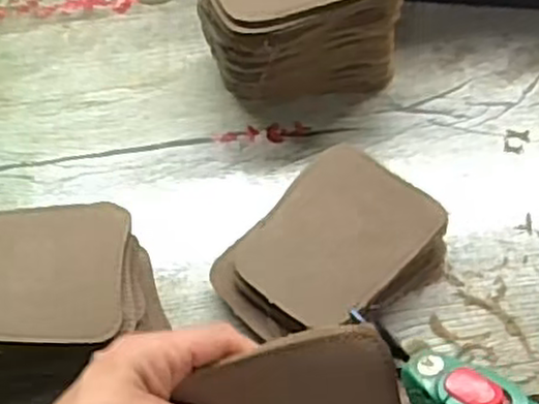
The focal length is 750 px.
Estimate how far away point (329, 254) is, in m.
0.449
